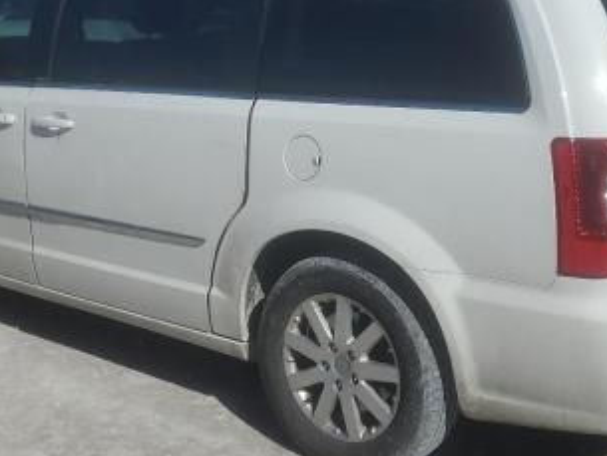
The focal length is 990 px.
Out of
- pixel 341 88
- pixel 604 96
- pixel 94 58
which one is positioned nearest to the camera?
pixel 604 96

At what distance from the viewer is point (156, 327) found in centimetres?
391

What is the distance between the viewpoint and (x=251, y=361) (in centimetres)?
398

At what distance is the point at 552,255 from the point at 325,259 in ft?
2.62

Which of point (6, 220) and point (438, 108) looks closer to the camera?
point (438, 108)

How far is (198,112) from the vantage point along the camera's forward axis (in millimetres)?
3528

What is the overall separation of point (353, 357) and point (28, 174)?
1.70 m

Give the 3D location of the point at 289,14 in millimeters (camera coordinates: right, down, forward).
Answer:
(-49, -737, 3396)

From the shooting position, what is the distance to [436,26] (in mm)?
3045

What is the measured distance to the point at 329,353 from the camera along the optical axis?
335cm

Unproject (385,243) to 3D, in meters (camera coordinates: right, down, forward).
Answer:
(0.25, 0.05, 3.04)

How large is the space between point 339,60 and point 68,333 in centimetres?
221

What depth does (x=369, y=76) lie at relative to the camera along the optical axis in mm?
3152

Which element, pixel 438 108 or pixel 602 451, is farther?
pixel 602 451

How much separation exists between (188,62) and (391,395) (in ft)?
4.62

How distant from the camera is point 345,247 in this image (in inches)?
127

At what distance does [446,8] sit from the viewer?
119 inches

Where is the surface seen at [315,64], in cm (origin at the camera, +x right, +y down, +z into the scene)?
(4, -55, 329)

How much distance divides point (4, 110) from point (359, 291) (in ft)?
6.30

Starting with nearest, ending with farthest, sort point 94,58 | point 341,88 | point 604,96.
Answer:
1. point 604,96
2. point 341,88
3. point 94,58

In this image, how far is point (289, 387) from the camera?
348cm

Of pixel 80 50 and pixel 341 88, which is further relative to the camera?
pixel 80 50

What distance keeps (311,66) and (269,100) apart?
19 centimetres
